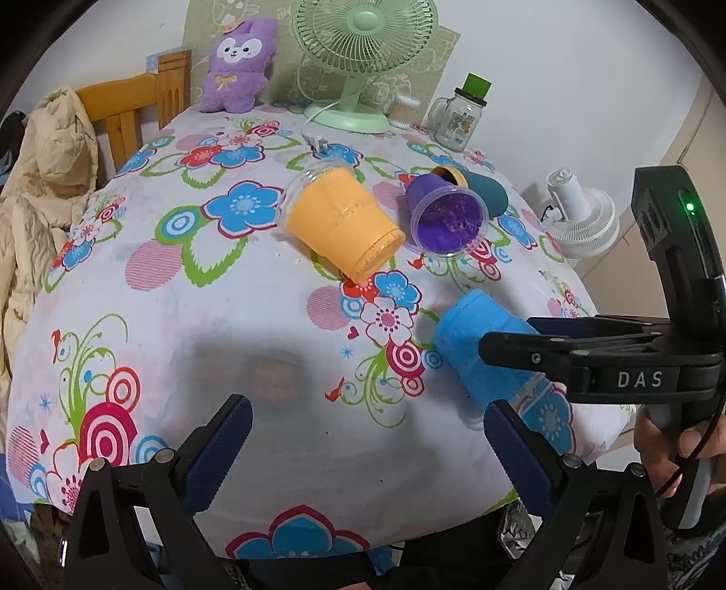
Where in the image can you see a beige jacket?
(41,182)

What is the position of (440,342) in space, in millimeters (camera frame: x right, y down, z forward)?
(50, 17, 183)

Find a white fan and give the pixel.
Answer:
(586, 218)

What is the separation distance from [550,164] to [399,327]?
914mm

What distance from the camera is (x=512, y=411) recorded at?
0.094 meters

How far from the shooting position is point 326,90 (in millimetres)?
466

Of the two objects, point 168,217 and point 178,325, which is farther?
point 168,217

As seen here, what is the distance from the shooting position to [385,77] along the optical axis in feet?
1.494

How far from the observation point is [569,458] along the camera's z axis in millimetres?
61

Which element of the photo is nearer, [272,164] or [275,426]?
[275,426]

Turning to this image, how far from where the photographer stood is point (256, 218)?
234 mm

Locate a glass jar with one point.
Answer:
(458, 118)

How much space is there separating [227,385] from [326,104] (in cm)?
53.6

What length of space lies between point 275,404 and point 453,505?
0.131 m

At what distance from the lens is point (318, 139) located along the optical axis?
32.5 cm

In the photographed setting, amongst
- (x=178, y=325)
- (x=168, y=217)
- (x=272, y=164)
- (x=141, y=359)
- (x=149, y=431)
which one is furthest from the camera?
(x=272, y=164)

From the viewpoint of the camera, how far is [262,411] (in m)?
0.150

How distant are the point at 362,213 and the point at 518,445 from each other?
0.164 meters

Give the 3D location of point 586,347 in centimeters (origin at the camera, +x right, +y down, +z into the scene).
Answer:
(9.5, 1.3, 9.2)

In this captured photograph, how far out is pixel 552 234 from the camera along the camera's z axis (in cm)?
68.9

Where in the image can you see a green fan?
[363, 55]

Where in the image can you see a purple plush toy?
(241, 64)
